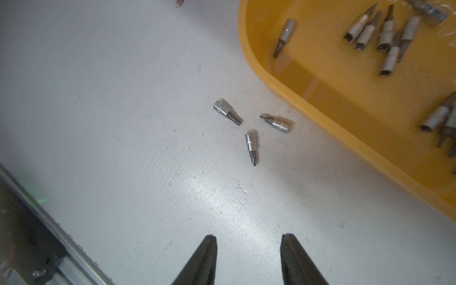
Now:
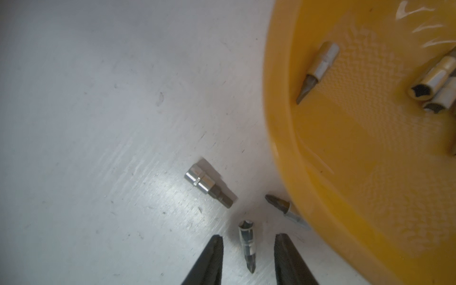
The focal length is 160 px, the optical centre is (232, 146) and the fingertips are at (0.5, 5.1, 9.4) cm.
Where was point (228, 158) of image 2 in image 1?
[237, 97]
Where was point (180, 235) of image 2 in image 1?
[212, 147]
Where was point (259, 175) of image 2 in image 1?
[256, 105]
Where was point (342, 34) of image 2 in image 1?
[297, 13]
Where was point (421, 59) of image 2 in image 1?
[350, 20]
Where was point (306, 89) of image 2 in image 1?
[278, 48]
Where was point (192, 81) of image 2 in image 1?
[215, 56]
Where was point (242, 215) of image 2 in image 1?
[247, 131]
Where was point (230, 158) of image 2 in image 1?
[239, 97]
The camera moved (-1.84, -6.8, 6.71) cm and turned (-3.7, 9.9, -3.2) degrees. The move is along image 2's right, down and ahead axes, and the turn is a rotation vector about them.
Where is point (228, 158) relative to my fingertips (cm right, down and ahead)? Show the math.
Same point in image 1: (237, 97)
Lens distortion: small
With the camera's turn undone = (237, 97) rotated by (3.7, -9.9, 3.2) degrees = (212, 85)
Parallax in y = 85 - 158 = -73 px
Pixels from centre = 85 - 146 = -61 px
Depth = (focal length · move down - pixels from centre · move ahead) / parallax = (160 · (-6.8) - (-61) · 6.71) / (-73) = (-1088 - (-409.31)) / (-73) = -678.69 / (-73) = 9.3 cm
Right of the camera = (x - centre x) · depth / focal length = (228 - 232) · 9.3 / 160 = -0.2 cm
Down from the camera = (y - centre y) · depth / focal length = (158 - 146) · 9.3 / 160 = 0.7 cm
From the fingertips = (right, down, depth) - fingertips = (-0.2, 0.7, 9.3) - (0.5, 5.1, 9.4) = (-0.7, -4.4, -0.1) cm
Would the fingertips close on that exact spot? no
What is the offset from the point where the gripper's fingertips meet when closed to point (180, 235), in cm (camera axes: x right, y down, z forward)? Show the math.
Same point in image 1: (212, 147)
Lens distortion: small
With the camera's turn undone = (212, 147) rotated by (3.7, -9.9, 3.2) degrees = (183, 135)
Parallax in y = 135 - 235 = -100 px
Pixels from centre = 135 - 146 = -11 px
Depth = (focal length · move down - pixels from centre · move ahead) / parallax = (160 · (-6.8) - (-11) · 6.71) / (-100) = (-1088 - (-73.81)) / (-100) = -1014.19 / (-100) = 10.1 cm
Right of the camera ≈ -3.3 cm
Down from the camera ≈ 5.2 cm
From the fingertips = (right, down, depth) - fingertips = (-3.3, 5.2, 10.1) - (0.5, 5.1, 9.4) = (-3.8, 0.1, 0.7) cm
Would the fingertips close on that exact spot? maybe
